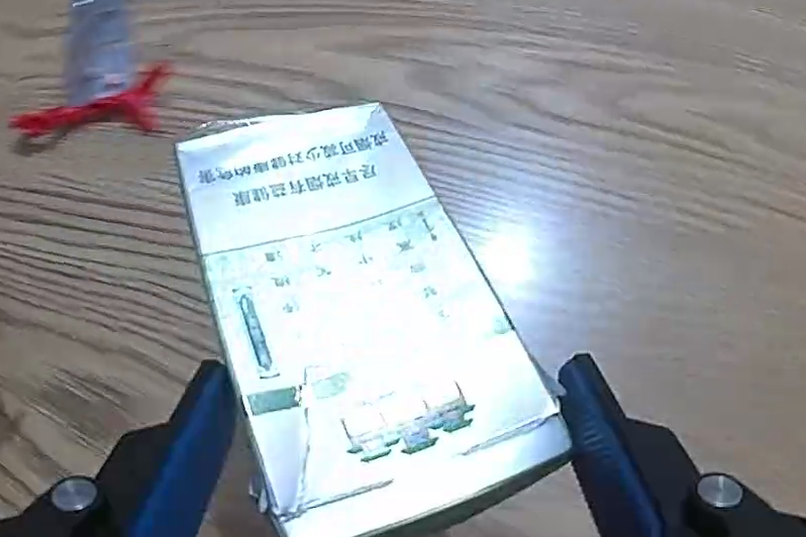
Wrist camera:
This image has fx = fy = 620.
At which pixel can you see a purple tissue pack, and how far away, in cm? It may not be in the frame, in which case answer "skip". skip
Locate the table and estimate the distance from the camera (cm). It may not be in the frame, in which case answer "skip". [747, 162], 22.9 centimetres
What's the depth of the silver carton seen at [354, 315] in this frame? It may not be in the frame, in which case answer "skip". 12.4 centimetres.
